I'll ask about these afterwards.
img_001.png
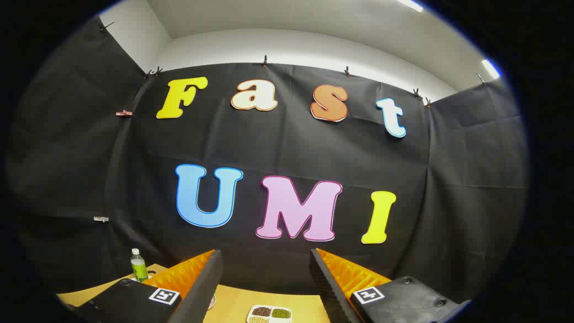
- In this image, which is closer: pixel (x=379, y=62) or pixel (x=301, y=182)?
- pixel (x=301, y=182)
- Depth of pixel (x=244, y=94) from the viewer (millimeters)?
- 834mm
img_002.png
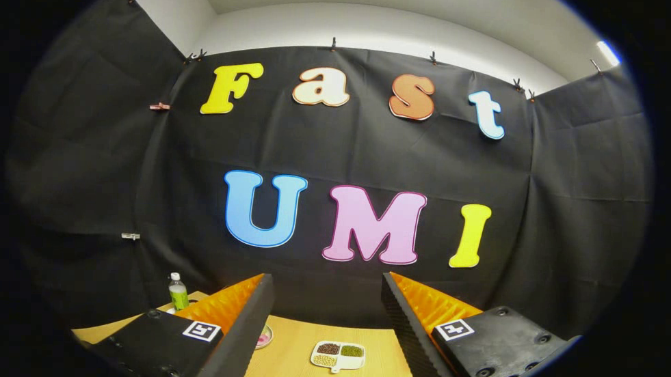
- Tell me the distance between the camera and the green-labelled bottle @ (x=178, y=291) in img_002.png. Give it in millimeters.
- 516mm
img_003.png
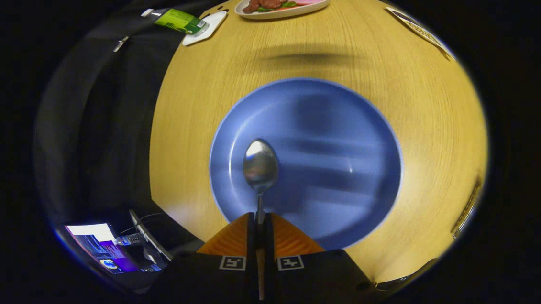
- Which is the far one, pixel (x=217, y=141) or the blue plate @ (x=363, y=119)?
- pixel (x=217, y=141)
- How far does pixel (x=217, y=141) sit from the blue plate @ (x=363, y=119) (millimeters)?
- 158mm
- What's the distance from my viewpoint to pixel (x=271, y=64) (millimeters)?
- 186mm
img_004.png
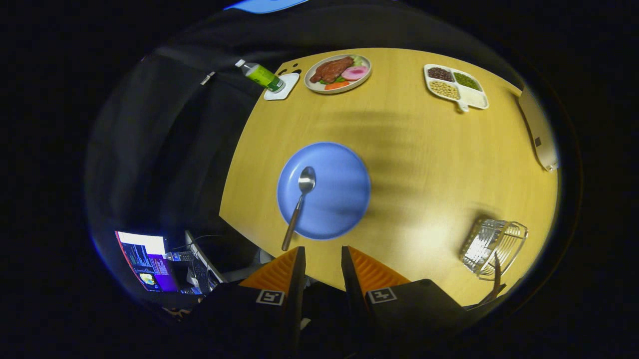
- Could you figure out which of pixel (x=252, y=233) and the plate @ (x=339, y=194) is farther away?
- pixel (x=252, y=233)
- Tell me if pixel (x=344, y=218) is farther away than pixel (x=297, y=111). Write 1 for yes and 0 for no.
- 0
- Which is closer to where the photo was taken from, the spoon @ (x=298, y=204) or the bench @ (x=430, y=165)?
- the bench
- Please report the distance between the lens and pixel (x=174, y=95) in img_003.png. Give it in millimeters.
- 283mm
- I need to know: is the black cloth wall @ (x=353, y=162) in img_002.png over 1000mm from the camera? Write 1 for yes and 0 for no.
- 0
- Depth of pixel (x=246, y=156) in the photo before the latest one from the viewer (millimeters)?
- 177mm
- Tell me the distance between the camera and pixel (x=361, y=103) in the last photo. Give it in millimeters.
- 326mm
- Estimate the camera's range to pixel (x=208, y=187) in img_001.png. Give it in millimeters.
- 738mm
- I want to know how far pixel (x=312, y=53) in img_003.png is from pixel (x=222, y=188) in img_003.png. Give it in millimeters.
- 231mm
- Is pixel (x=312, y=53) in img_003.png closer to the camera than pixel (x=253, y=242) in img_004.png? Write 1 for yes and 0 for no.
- 1
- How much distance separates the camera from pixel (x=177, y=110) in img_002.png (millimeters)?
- 831mm
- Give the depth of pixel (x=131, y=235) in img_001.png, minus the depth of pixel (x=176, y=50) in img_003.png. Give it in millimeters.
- 354mm
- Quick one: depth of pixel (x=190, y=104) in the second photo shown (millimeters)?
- 831mm
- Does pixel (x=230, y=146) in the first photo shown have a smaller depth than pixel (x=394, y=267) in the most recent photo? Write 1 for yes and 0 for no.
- 0
